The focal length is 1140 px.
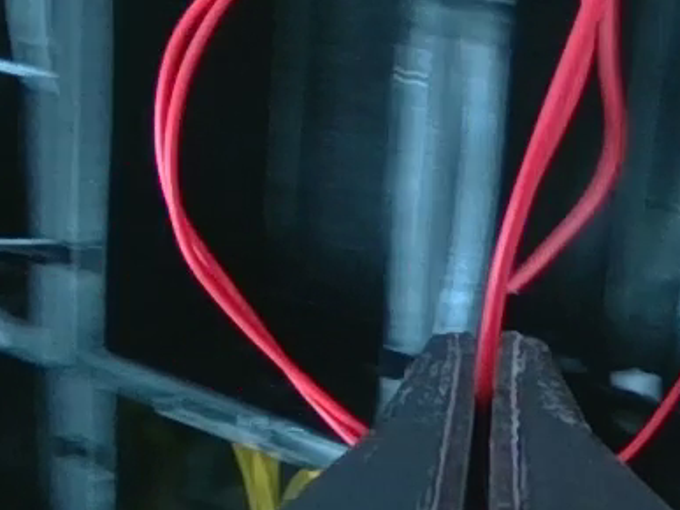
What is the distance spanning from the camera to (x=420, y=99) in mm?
246

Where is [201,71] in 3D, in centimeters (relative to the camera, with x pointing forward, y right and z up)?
(33.7, -3.9, 5.4)

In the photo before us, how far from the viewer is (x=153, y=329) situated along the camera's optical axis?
34.4cm

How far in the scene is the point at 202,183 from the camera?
0.35 metres

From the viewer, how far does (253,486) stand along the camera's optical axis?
0.40 meters

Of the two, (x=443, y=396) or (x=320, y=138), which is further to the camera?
(x=320, y=138)

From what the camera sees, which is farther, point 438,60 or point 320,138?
point 320,138

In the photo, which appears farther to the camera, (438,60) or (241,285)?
(241,285)

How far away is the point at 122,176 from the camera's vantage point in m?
0.32

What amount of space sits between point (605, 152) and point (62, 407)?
17.9 cm

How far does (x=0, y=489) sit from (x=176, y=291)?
0.577 feet

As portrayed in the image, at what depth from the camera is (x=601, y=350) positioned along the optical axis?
12.48 inches

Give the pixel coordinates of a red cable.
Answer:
(600, 46)

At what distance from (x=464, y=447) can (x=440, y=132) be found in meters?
0.15

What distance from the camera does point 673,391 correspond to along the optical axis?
0.31m

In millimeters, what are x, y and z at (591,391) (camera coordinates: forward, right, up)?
(319, 73, -39)

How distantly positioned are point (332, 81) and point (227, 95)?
0.03 meters

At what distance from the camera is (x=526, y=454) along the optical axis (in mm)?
97
